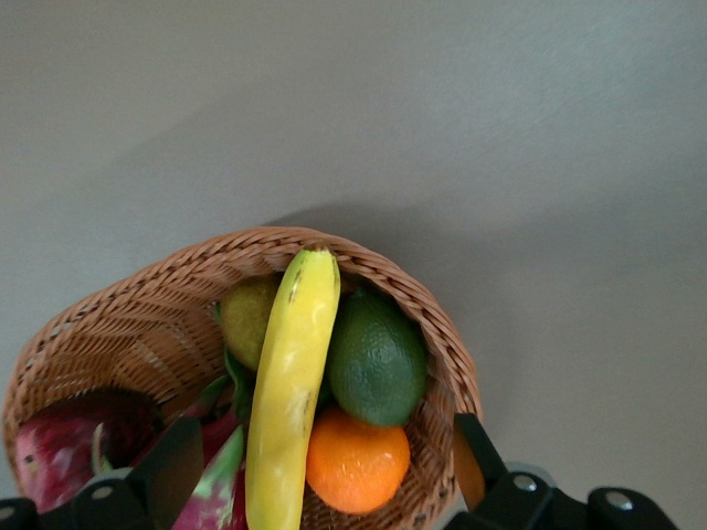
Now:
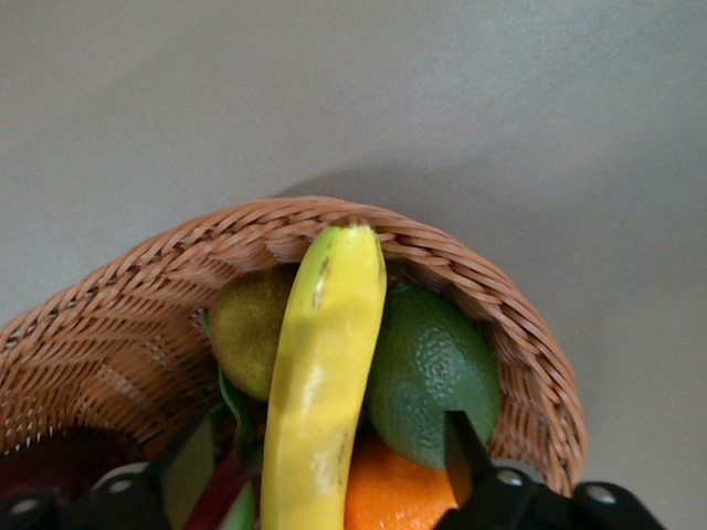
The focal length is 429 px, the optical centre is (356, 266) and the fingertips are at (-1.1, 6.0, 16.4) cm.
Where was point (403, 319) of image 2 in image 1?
[356, 316]
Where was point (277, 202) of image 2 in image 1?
[273, 229]
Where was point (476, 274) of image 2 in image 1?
[406, 288]
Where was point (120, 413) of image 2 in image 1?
[147, 379]
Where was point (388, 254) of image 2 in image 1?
[346, 269]
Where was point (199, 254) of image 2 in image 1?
[217, 261]
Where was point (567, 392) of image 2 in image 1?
[467, 375]
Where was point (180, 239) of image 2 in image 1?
[205, 250]
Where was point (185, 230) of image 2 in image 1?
[208, 244]
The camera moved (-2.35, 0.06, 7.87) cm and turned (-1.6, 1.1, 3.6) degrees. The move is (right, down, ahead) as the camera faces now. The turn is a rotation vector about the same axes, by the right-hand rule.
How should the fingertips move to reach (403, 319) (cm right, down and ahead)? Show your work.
Match in image 1: (356, 316)
Lens distortion: small
Without the rotation = (356, 316) rotated by (1.6, -1.1, -3.6) degrees = (351, 304)
Shift in x = 351 - 403 = -52 px
Pixels from centre = 351 - 356 = -5 px
Depth = (focal length * move right - pixels from centre * move ahead) / shift = (429 * (-2.35) - (-5) * 7.87) / (-52) = (-1008.15 - (-39.35)) / (-52) = -968.8 / (-52) = 18.6 cm
Right of the camera = (x - centre x) * depth / focal length = (403 - 356) * 18.6 / 429 = 2.0 cm
Down from the camera = (y - centre y) * depth / focal length = (319 - 266) * 18.6 / 429 = 2.3 cm
From the fingertips = (right, down, depth) - fingertips = (2.0, 2.3, 18.6) - (-1.1, 6.0, 16.4) = (3.1, -3.7, 2.2) cm
Would closing now pinch that exact spot? no
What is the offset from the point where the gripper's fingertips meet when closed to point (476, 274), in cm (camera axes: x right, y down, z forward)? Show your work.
Match in image 1: (406, 288)
Lens distortion: small
Without the rotation = (406, 288) rotated by (1.6, -1.1, -3.6) degrees = (399, 273)
Shift in x = 399 - 476 = -77 px
Pixels from centre = 399 - 356 = 43 px
Depth = (focal length * move right - pixels from centre * move ahead) / shift = (429 * (-2.35) - 43 * 7.87) / (-77) = (-1008.15 - 338.41) / (-77) = -1346.56 / (-77) = 17.5 cm
Right of the camera = (x - centre x) * depth / focal length = (476 - 356) * 17.5 / 429 = 4.9 cm
Down from the camera = (y - centre y) * depth / focal length = (274 - 266) * 17.5 / 429 = 0.3 cm
From the fingertips = (right, down, depth) - fingertips = (4.9, 0.3, 17.5) - (-1.1, 6.0, 16.4) = (6.0, -5.7, 1.1) cm
Would closing now pinch that exact spot? no
